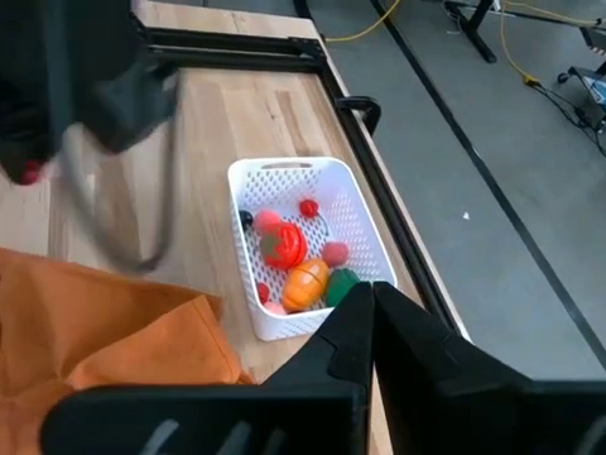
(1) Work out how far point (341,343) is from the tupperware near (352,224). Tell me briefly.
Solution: A string stretched from point (341,343) to the tupperware near (352,224) would measure 421 millimeters.
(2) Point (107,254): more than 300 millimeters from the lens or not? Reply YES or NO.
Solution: YES
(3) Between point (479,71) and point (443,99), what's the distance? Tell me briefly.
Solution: The straight-line distance between point (479,71) and point (443,99) is 593 millimeters.
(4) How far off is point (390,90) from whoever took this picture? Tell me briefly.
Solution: The estimated depth of point (390,90) from the camera is 2342 millimeters.
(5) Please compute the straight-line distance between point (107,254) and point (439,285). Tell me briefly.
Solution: The vector from point (107,254) to point (439,285) has a length of 391 millimeters.
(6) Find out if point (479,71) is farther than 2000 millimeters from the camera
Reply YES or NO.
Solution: YES
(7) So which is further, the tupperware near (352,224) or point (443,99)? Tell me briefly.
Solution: Of the tupperware near (352,224) and point (443,99), the one with the larger depth is point (443,99).
